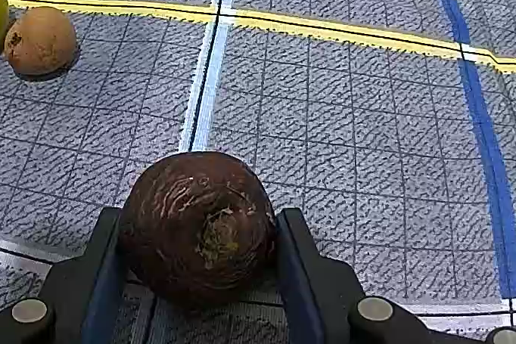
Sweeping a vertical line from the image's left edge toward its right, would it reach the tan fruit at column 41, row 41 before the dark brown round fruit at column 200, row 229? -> yes
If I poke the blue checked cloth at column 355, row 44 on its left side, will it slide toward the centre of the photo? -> no
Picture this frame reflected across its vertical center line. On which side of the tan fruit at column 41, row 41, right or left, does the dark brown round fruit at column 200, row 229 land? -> left
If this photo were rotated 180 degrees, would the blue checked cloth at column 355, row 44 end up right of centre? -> no
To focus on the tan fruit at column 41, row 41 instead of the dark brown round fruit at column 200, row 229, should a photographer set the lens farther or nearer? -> farther
